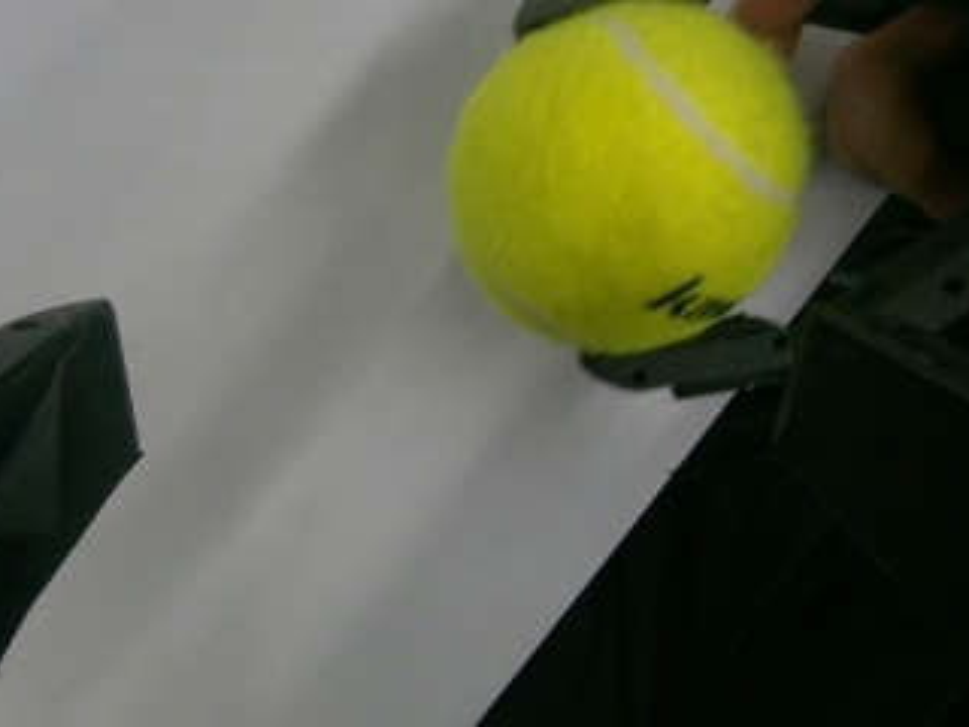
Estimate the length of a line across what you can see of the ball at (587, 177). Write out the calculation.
Actual span: about 6.2 cm
Endpoints: (449, 177), (803, 177)
Span in pixels = 803 - 449 = 354 px
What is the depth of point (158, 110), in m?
0.173
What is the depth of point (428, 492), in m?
0.204
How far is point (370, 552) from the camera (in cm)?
20.2
